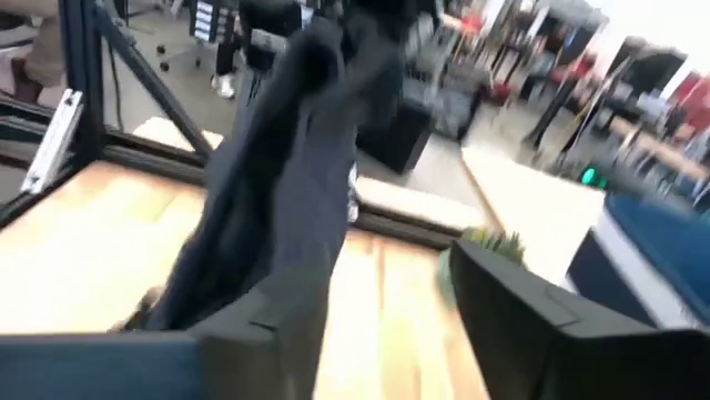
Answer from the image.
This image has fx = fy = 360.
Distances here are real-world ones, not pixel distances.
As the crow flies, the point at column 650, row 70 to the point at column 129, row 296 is 414 cm.
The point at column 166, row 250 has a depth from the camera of 47 cm.
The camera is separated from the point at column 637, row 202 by 38 cm.
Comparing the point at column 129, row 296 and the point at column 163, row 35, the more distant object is the point at column 163, row 35.
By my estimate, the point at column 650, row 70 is 312 cm from the camera.
